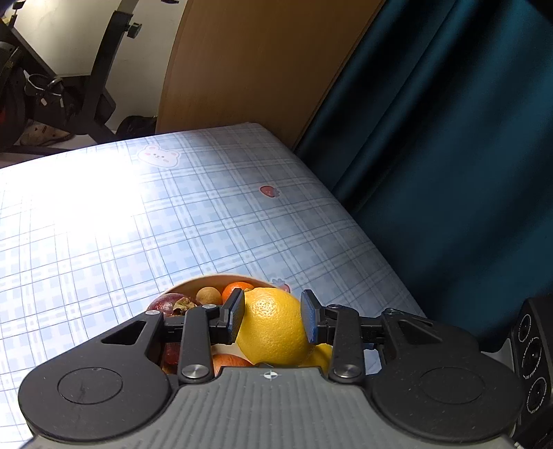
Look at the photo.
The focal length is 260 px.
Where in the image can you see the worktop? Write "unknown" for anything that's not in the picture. (103, 214)
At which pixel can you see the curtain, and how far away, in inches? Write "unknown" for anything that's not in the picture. (449, 173), 13.1 in
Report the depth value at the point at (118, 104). Around 37.0 in.
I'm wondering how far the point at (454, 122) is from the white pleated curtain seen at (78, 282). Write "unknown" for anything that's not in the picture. unknown
